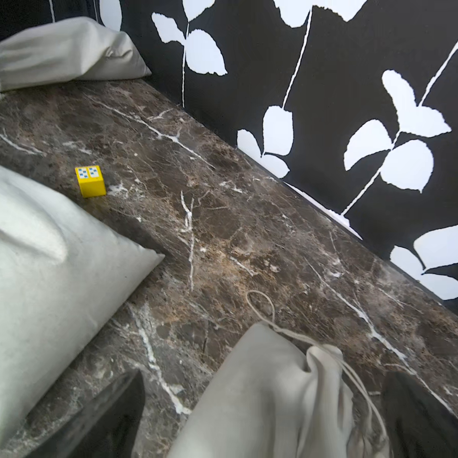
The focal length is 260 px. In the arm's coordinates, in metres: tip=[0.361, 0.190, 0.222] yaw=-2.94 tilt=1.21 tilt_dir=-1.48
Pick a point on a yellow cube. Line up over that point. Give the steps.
Yellow cube: at (89, 181)
Going straight down, the gripper lands at: (213, 428)
Error right in the image ~ -0.194 m
Error up in the image ~ 0.257 m
Image right, in the arm's axes = (cos(yaw), sin(yaw)) = (cos(-2.94), sin(-2.94)) = (-0.980, -0.200)
Image up, in the arm's axes = (-sin(yaw), cos(yaw)) = (0.200, -0.980)
Move = error right * image right + error up * image up = -0.194 * (-0.980, -0.200) + 0.257 * (0.200, -0.980) = (0.242, -0.213) m
Target = tip + move = (0.361, 0.190) + (0.242, -0.213) = (0.603, -0.023) m
Length of the move = sqrt(0.242**2 + (-0.213)**2) = 0.322 m
Lined up already (within 0.02 m)? 0.322 >= 0.02, so no
